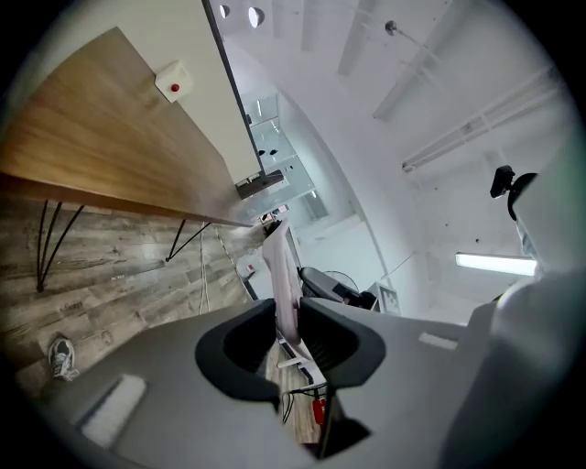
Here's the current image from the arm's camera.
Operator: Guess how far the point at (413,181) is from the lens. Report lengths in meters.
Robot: Estimated at 2.06 m.
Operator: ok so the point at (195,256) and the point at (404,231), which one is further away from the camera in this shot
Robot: The point at (404,231), I'd say.
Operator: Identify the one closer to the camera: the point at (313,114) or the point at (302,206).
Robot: The point at (313,114), I think.
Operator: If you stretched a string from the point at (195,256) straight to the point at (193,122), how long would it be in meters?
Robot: 1.16 m or so.
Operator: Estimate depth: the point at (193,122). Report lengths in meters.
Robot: Maybe 0.50 m.
